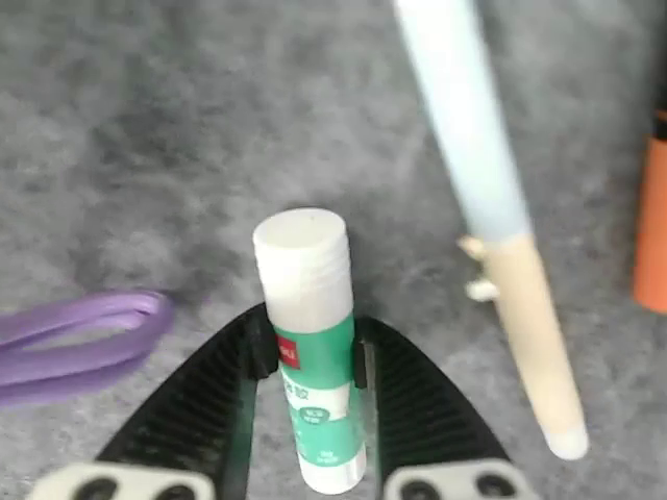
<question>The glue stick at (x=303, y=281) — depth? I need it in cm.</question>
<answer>9.8cm.</answer>
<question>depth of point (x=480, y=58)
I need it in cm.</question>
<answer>8.6cm.</answer>
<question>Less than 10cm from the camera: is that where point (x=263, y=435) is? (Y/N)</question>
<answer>N.</answer>
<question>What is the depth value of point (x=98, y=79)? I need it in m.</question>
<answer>0.099m.</answer>
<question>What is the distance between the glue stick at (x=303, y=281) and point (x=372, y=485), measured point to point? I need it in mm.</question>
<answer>98mm.</answer>
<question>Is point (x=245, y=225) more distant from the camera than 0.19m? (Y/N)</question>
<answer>N.</answer>
